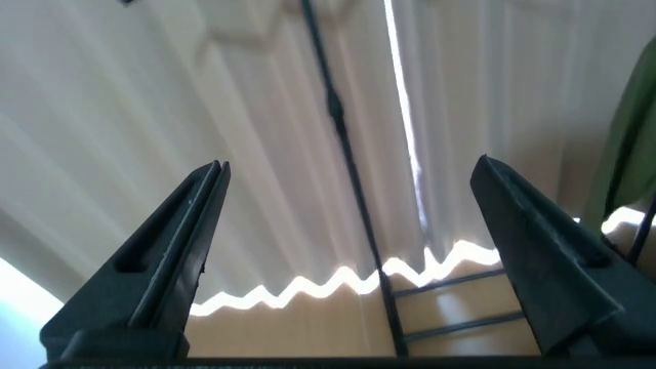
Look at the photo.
Roughly how far is the spot at x=32, y=153 from the spot at x=382, y=154 in the actual scene in centimetres?
=> ~97.4 centimetres.
depth of the spot at x=238, y=221
(Unit: centimetres)
=> ~112.0 centimetres.
Estimate the distance that separates the spot at x=396, y=304 and the spot at x=370, y=33. (Unit: centimetres)
=> ~91.3 centimetres.
Tell me how far into the scene the spot at x=396, y=304 sits, measured from the camera. (Unit: centimetres)
=> ~121.4 centimetres.
please estimate depth for the spot at x=327, y=235
(Unit: centimetres)
=> ~121.2 centimetres.
